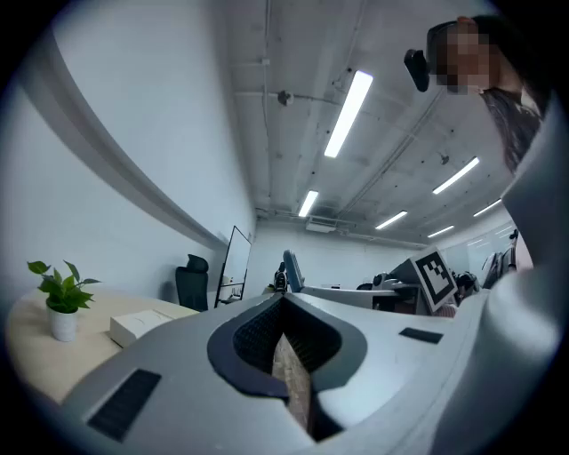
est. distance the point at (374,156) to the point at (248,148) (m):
2.52
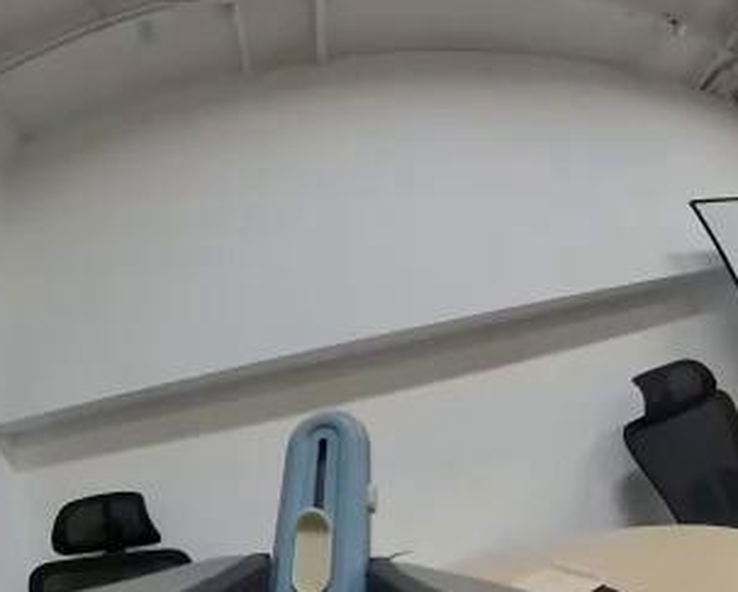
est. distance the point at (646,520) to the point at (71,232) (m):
2.49
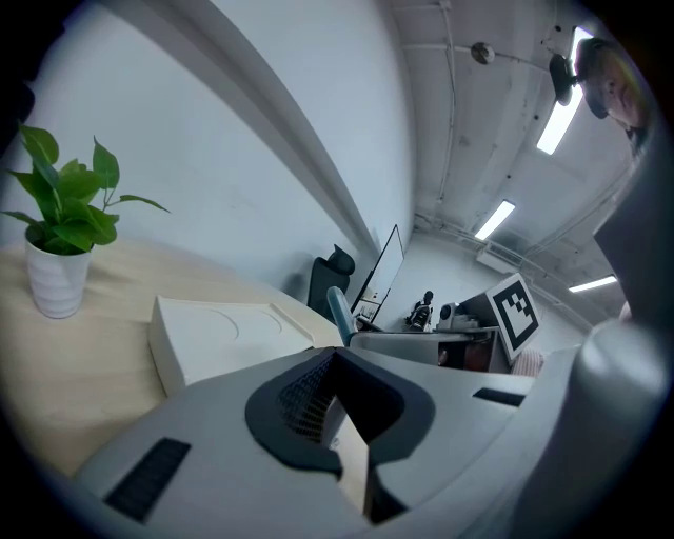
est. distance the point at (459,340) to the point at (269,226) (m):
0.90
